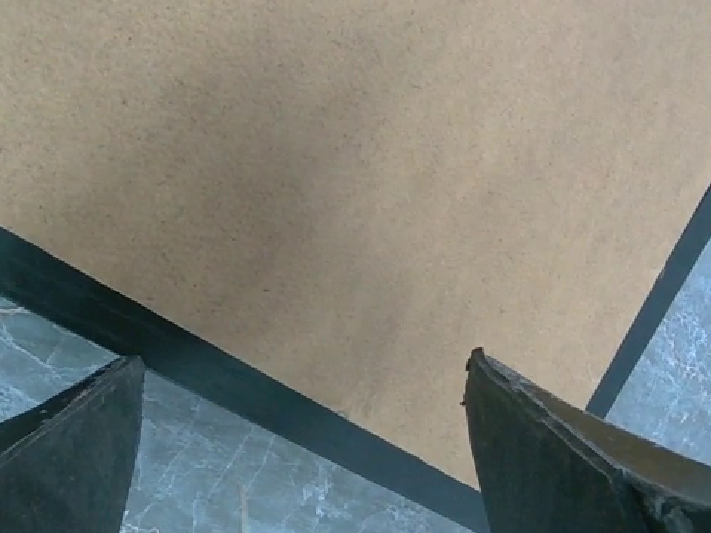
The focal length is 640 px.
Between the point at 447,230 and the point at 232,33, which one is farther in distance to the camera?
the point at 447,230

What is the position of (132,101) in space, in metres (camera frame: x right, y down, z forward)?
(-0.053, -0.039, 0.150)

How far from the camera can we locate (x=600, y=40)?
0.214 m

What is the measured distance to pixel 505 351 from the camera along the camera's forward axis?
0.728 ft

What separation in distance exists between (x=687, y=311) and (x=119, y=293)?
0.764 ft

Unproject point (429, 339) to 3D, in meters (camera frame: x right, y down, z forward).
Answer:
(0.023, 0.023, 0.205)

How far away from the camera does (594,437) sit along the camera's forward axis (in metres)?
0.096

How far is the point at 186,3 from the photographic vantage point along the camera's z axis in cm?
15.3

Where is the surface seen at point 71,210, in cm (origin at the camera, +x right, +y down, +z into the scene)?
(-6.7, -1.3, 14.6)

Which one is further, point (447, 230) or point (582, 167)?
point (582, 167)

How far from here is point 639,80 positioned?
22.4 cm

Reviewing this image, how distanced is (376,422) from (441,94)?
0.099 metres

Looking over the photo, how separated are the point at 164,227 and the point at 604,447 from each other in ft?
0.366

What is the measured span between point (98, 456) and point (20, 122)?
0.077 metres

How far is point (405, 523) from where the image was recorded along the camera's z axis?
22.1cm

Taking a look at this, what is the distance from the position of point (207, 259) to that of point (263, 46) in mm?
56

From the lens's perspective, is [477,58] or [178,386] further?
[477,58]

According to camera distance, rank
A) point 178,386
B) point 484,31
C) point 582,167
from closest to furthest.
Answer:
point 178,386 → point 484,31 → point 582,167

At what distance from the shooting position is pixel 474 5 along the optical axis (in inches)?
7.46

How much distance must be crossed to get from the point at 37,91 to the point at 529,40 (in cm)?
14.0

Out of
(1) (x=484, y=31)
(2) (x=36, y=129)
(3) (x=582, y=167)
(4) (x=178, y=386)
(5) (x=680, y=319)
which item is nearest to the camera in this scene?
(2) (x=36, y=129)

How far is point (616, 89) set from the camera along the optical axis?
220 millimetres

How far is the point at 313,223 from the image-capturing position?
0.584 ft
